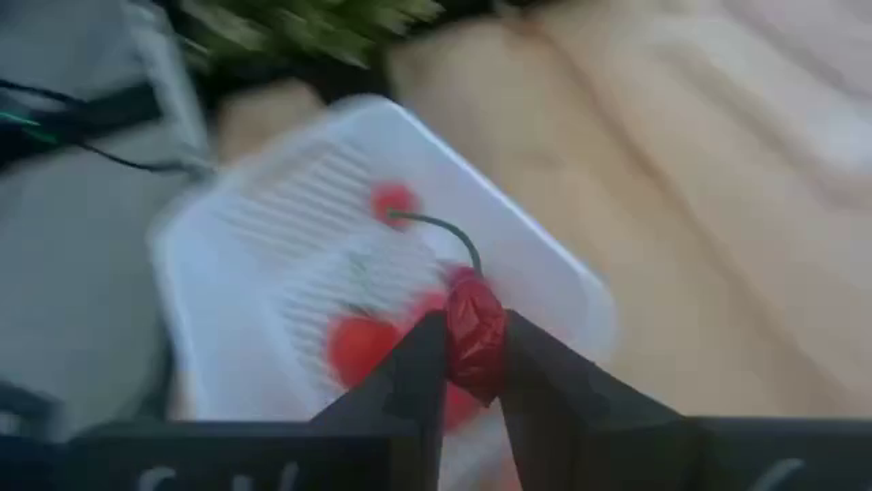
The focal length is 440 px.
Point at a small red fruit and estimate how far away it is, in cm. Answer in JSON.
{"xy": [391, 197], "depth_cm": 31.1}
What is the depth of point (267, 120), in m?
0.425
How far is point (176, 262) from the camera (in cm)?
21.0
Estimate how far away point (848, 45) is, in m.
0.320
